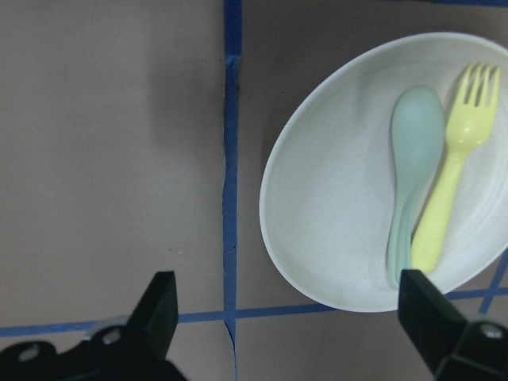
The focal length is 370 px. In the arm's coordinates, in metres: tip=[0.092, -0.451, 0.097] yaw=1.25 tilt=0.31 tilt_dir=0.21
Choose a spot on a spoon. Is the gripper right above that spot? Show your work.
Spoon: at (416, 139)
Spot straight below the gripper: (262, 198)
Gap right in the image: about 0.103 m
Gap up in the image: about 0.025 m
Image right, in the arm's axes = (cos(yaw), sin(yaw)) = (cos(1.25), sin(1.25)) = (0.315, 0.949)
Image up, in the arm's axes = (-sin(yaw), cos(yaw)) = (-0.949, 0.315)
Move = gap right * image right + gap up * image up = 0.103 * (0.315, 0.949) + 0.025 * (-0.949, 0.315) = (0.009, 0.106) m
Target = tip + move = (0.092, -0.451) + (0.009, 0.106) = (0.101, -0.345) m
Distance to move = sqrt(0.009^2 + 0.106^2) = 0.106 m
Lined up (within 0.02 m)? 0.106 >= 0.02, so no
